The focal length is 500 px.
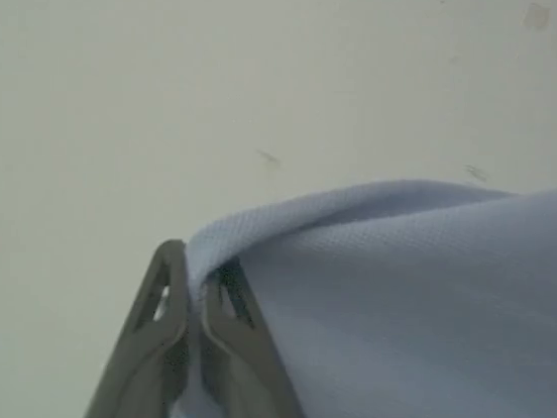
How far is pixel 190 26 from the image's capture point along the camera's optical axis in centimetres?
28.7

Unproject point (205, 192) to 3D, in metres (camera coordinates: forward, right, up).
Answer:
(0.289, -0.044, 0.009)

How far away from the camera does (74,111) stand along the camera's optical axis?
10.94 inches

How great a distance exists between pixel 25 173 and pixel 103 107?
0.197ft

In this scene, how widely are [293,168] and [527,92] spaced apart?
15.1 cm

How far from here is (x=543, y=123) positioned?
0.321m

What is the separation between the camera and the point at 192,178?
288mm

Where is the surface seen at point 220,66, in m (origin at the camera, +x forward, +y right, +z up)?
(0.290, -0.035, 0.084)

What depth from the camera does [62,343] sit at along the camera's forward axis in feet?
0.919

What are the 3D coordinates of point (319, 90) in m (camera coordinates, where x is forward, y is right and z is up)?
(0.298, 0.023, 0.070)

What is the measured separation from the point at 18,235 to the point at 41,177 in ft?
0.122

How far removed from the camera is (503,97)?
1.038 feet

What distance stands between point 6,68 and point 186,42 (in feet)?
0.354

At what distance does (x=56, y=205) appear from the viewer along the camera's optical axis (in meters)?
0.278

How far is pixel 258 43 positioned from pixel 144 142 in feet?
0.295

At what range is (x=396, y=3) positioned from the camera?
307 mm

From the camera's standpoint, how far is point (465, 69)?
31.3cm

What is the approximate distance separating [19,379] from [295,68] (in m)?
0.245
